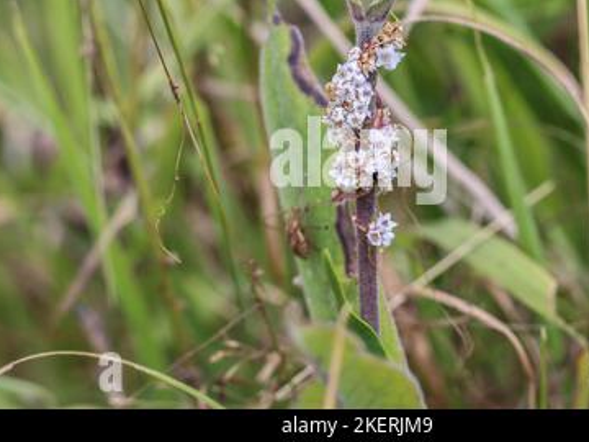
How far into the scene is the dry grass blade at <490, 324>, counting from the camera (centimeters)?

41.3

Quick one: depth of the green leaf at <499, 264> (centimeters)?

45.7

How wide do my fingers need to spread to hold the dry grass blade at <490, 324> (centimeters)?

0.3

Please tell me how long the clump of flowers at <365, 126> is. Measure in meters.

0.047

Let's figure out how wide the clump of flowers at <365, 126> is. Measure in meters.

0.015

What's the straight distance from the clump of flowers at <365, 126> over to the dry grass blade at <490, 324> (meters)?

0.104

